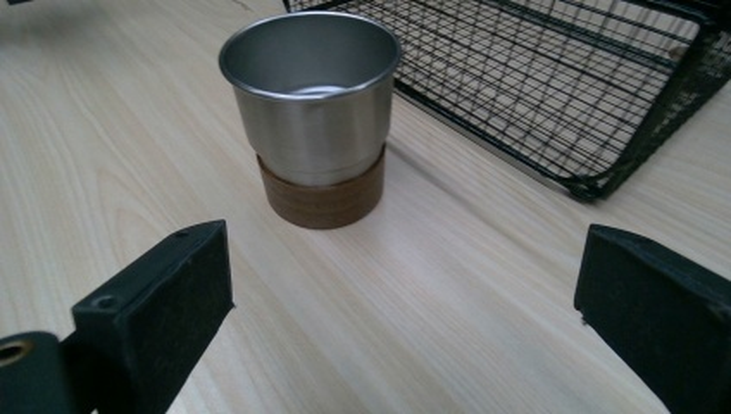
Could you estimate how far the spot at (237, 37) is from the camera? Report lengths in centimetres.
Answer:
17.1 centimetres
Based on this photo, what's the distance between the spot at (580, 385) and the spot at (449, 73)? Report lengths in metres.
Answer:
0.242 metres
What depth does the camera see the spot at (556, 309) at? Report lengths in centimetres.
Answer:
17.3 centimetres
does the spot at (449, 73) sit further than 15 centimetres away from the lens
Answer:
yes
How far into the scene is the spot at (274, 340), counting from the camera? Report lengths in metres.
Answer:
0.162 metres
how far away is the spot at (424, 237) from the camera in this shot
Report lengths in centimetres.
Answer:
20.0 centimetres
